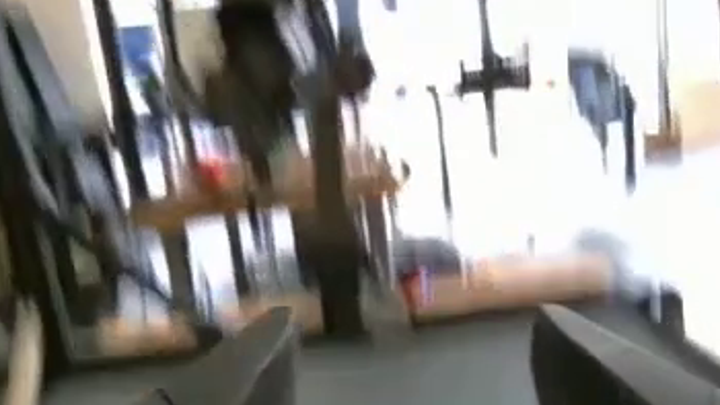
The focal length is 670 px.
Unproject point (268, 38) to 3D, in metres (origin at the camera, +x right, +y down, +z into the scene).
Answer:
(-0.066, -0.118, 0.500)

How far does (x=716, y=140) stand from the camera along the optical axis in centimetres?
433.5

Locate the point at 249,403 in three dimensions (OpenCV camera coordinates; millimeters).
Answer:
(-12, 23, 76)

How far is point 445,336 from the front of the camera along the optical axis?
0.921 meters

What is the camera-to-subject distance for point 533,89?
13.415 feet

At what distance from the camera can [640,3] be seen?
13.900 feet

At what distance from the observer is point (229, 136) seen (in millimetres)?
481

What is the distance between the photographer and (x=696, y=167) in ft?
13.987

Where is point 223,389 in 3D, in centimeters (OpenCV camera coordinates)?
(-1.6, 2.1, 7.8)

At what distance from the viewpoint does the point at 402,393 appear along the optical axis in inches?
30.09

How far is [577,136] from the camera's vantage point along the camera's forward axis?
13.680ft

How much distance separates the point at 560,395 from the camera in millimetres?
95

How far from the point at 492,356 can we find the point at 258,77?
49.8 centimetres

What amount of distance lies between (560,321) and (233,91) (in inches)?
16.65
